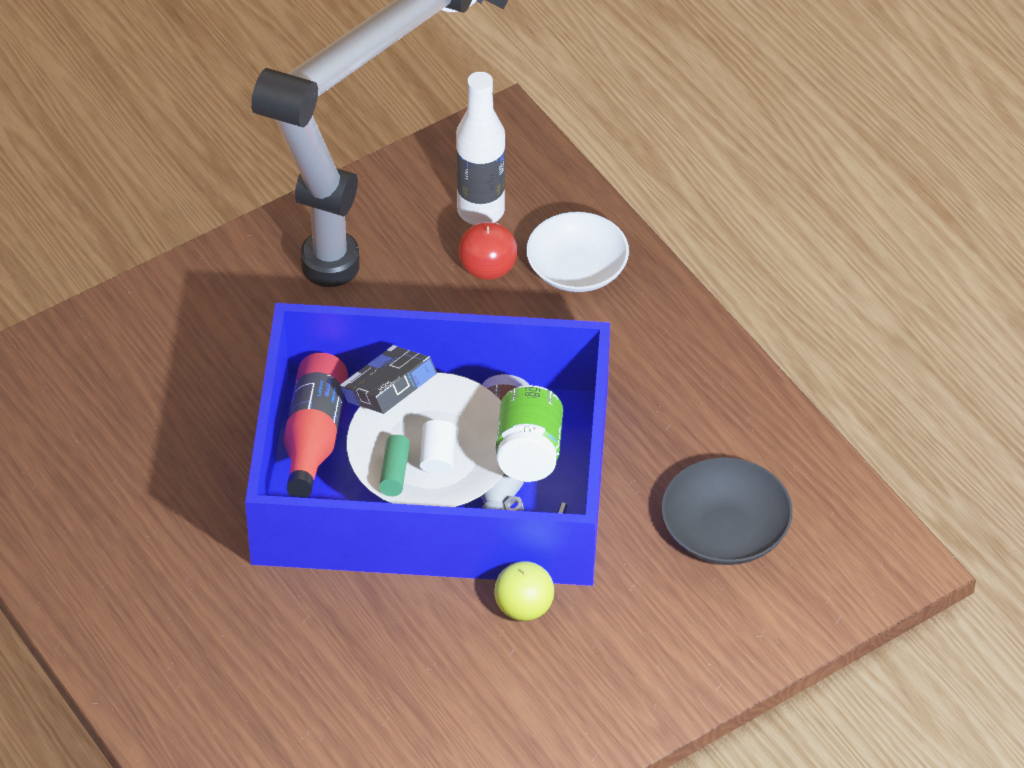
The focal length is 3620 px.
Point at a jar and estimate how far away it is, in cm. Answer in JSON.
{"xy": [529, 433], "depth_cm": 415.5}
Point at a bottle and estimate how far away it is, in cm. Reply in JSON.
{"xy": [313, 419], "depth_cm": 424.7}
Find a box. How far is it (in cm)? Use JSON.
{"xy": [388, 379], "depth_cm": 425.1}
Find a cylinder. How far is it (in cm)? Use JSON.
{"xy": [394, 465], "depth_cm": 420.5}
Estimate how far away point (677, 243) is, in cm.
552.0
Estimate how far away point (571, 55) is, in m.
5.772
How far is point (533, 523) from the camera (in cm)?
412.9
